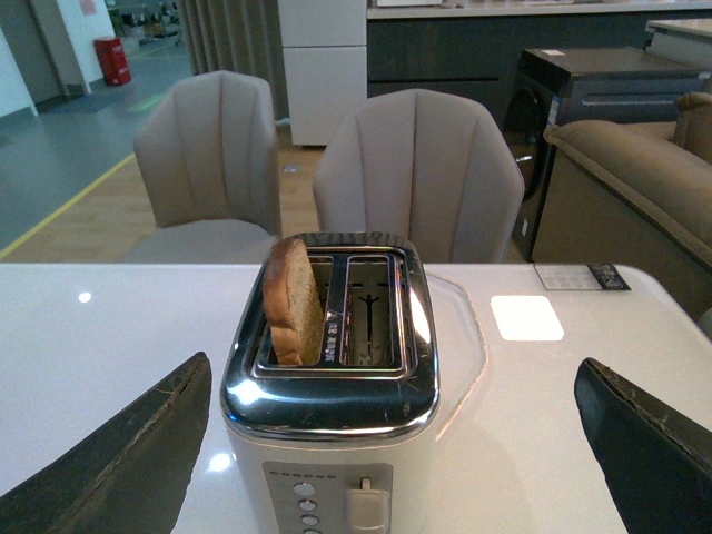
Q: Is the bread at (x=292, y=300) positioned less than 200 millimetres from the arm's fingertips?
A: No
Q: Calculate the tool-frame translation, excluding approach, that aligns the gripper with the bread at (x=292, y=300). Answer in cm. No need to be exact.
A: Left by 6 centimetres, down by 11 centimetres
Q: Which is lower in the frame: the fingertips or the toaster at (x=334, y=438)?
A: The toaster at (x=334, y=438)
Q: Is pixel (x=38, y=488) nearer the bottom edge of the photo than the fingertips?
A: Yes
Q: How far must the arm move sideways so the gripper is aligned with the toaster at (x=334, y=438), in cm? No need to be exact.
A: Left by 2 centimetres
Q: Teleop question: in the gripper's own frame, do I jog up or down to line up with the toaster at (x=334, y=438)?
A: Down
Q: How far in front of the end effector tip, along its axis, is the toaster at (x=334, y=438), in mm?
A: 106 millimetres
